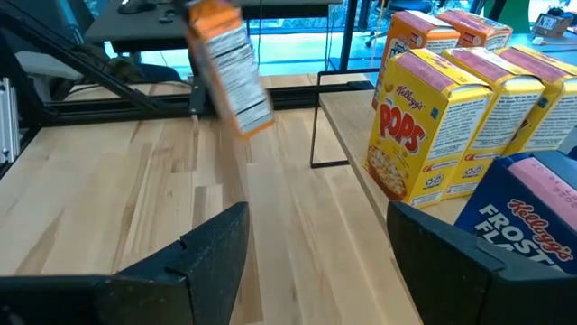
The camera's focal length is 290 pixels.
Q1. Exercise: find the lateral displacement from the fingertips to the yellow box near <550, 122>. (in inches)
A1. right 7.5 inches

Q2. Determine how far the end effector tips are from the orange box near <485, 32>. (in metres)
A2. ~0.315 metres

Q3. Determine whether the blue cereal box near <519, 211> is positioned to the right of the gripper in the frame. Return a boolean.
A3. true

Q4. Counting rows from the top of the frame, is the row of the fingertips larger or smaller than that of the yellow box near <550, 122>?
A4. larger

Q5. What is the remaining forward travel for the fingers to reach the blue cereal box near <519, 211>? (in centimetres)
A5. ~2.3 centimetres

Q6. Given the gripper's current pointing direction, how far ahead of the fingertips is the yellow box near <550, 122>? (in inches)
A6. ~5.1 inches

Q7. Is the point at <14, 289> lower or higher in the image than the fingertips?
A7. lower

